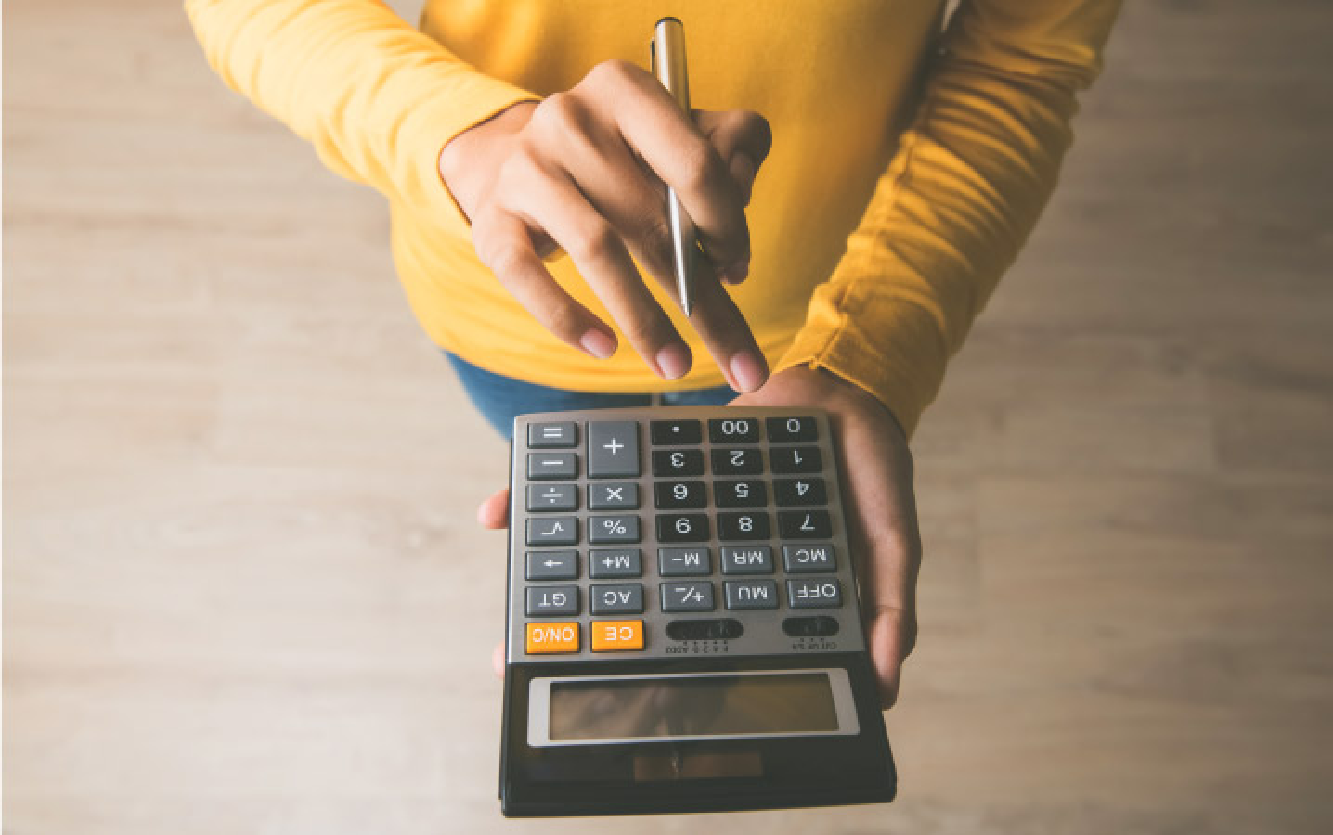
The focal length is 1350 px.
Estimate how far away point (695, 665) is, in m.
0.593
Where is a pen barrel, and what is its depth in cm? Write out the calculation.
Position in the image: (674, 210)
Edge pixels: (667, 17), (685, 314)
Size in pixels = √((685 − 667)² + (314 − 17)²) = 298 px
Physical size ≈ 11.9 cm
Depth = focal length × physical size / size in pixels = 1350 × 11.9 / 298 = 53.9 cm
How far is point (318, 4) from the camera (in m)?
0.622
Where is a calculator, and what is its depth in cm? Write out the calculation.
Position in the image: (685, 618)
Edge pixels: (637, 411), (726, 808)
Size in pixels = √((726 − 637)² + (808 − 411)²) = 407 px
Physical size ≈ 18.3 cm
Depth = focal length × physical size / size in pixels = 1350 × 18.3 / 407 = 60.7 cm
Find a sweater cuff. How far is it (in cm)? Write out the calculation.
Position in the image: (877, 351)
Edge pixels: (806, 321), (942, 377)
Size in pixels = √((942 − 806)² + (377 − 321)²) = 147 px
Physical size ≈ 7.2 cm
Depth = focal length × physical size / size in pixels = 1350 × 7.2 / 147 = 66.1 cm
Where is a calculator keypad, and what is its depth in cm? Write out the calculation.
Position in the image: (680, 537)
Edge pixels: (513, 529), (843, 540)
Size in pixels = √((843 − 513)² + (540 − 529)²) = 330 px
Physical size ≈ 15.4 cm
Depth = focal length × physical size / size in pixels = 1350 × 15.4 / 330 = 63.0 cm
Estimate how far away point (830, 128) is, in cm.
66.0
